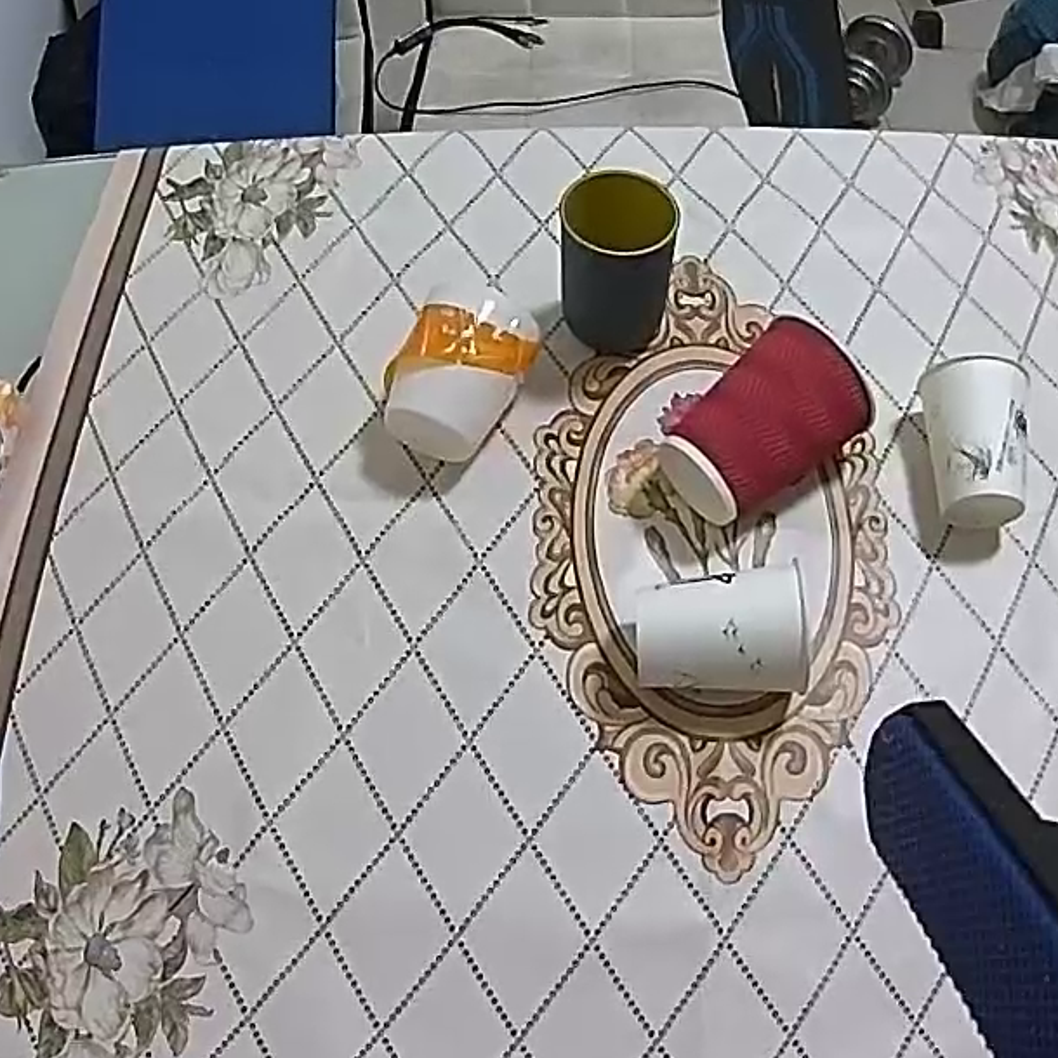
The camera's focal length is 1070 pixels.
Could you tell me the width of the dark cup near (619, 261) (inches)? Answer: Approx. 2.6 in
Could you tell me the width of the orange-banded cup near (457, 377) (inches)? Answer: Approx. 2.9 in
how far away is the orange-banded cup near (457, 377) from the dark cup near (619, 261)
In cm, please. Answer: Approx. 11.5 cm
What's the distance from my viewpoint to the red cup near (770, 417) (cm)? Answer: Approx. 57.8 cm
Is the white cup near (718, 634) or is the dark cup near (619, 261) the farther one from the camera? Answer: The dark cup
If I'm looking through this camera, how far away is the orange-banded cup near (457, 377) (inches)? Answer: Approx. 24.3 in
